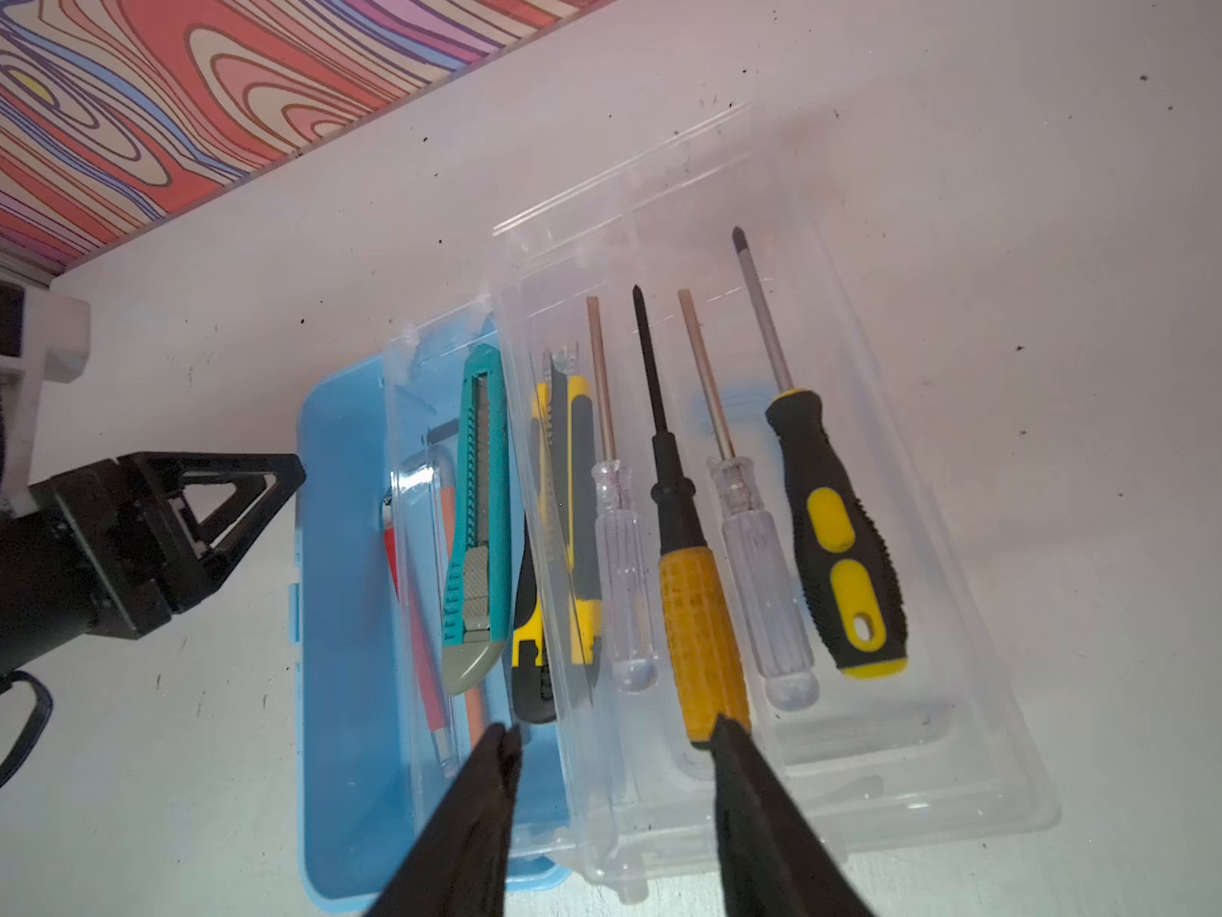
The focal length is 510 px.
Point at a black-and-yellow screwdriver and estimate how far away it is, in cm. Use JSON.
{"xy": [848, 578], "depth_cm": 14.3}
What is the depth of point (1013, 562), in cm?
23.9
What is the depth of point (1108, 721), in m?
0.215
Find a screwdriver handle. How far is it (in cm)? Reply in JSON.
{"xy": [696, 609], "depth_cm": 16.1}
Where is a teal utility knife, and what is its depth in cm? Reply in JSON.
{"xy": [476, 590], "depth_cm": 23.2}
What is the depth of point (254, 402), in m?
0.462
